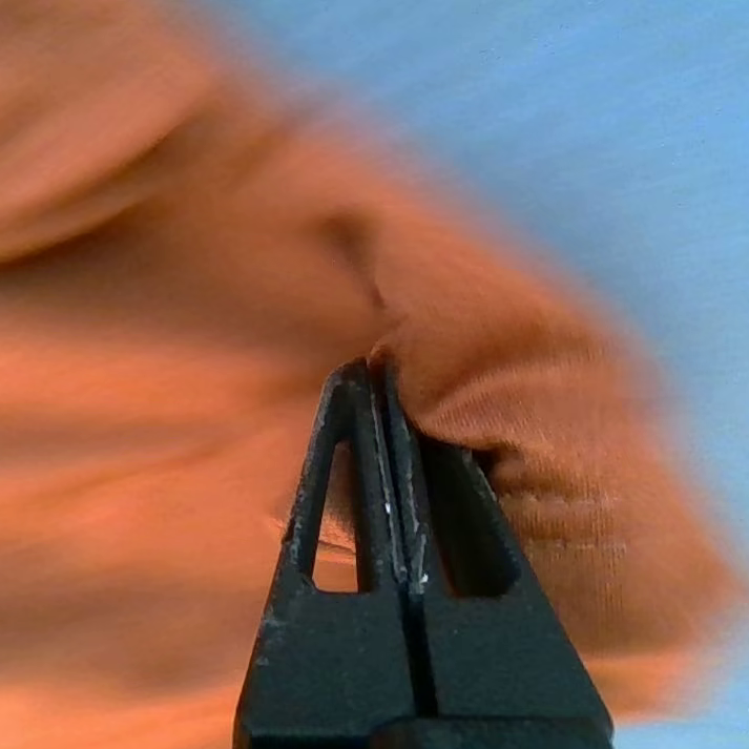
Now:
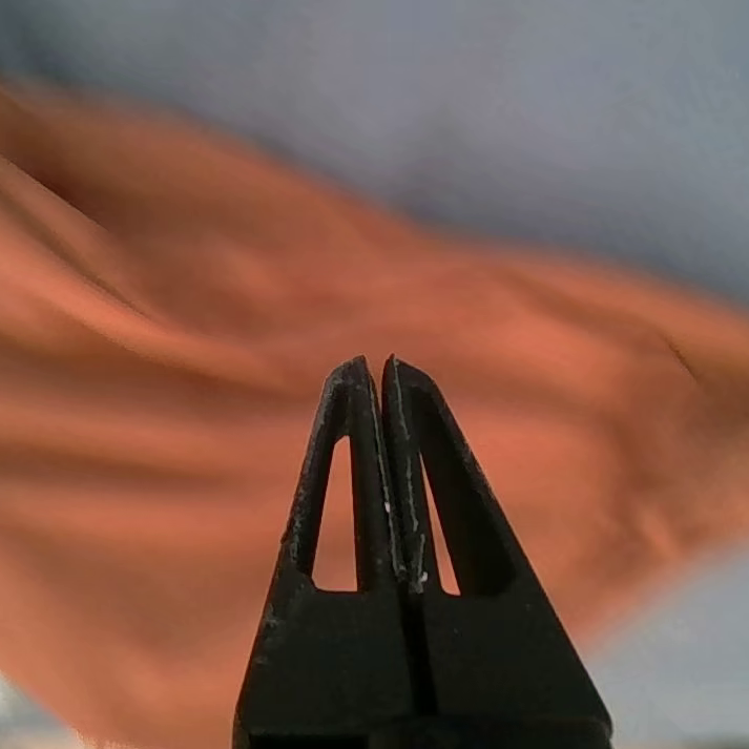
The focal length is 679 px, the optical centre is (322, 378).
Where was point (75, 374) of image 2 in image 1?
out of view
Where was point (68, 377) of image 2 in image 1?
out of view
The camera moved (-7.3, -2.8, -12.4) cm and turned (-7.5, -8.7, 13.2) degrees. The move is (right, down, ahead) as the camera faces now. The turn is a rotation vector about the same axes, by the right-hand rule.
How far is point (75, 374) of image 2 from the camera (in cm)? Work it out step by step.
Match in image 1: out of view, so can't triangulate
Estimated depth ≈ 25.1 cm
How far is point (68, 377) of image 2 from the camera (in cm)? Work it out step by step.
Match in image 1: out of view, so can't triangulate
Estimated depth ≈ 25.0 cm
